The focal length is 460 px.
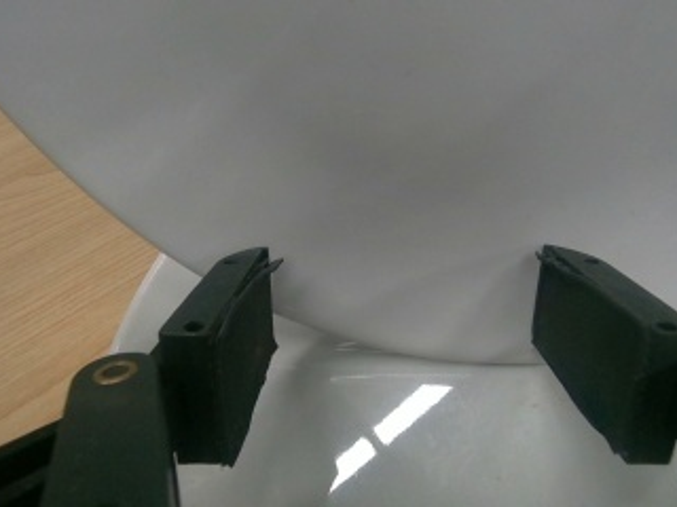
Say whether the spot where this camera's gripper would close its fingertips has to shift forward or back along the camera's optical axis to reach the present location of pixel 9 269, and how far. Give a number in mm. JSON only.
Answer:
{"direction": "forward", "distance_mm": 54}

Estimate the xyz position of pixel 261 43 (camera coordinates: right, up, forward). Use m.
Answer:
(-0.013, 0.036, 0.078)

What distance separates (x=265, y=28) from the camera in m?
0.077

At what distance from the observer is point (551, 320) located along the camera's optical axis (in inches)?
3.40

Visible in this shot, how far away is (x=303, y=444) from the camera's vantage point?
0.108 meters

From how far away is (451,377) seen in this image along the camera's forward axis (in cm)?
10.8

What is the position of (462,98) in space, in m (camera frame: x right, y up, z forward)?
(0.023, 0.028, 0.083)

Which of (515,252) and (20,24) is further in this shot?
(515,252)

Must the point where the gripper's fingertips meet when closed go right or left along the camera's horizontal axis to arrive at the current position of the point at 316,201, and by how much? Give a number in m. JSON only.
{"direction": "left", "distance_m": 0.019}

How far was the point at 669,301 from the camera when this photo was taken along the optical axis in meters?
0.090

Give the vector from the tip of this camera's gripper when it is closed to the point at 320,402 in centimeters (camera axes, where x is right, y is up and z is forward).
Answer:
(-1.9, -3.0, 0.1)

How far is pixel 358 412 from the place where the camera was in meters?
0.111

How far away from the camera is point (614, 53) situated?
78 mm

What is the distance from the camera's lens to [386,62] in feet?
0.263

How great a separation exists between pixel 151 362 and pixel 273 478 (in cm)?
5.6

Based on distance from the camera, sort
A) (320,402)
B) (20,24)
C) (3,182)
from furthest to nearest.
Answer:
(3,182), (320,402), (20,24)

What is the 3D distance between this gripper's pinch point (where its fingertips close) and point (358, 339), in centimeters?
1.9

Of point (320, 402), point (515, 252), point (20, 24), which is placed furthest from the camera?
point (320, 402)

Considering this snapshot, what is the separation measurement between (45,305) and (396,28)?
0.468 feet

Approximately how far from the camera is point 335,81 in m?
0.082

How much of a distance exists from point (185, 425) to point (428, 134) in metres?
0.064

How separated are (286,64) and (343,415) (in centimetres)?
7.9

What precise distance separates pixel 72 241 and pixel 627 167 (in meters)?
0.174

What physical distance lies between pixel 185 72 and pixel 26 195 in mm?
148

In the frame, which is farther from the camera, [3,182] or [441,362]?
[3,182]

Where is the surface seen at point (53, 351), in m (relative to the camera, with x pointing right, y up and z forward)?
(-0.087, -0.030, 0.143)

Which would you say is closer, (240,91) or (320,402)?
(240,91)
